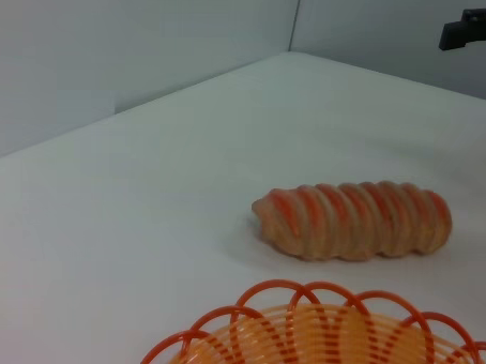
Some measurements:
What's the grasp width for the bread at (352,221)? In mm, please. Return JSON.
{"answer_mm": 54}

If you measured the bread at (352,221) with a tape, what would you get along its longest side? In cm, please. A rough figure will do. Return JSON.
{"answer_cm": 13}

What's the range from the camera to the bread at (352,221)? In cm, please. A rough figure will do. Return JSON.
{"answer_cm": 43}

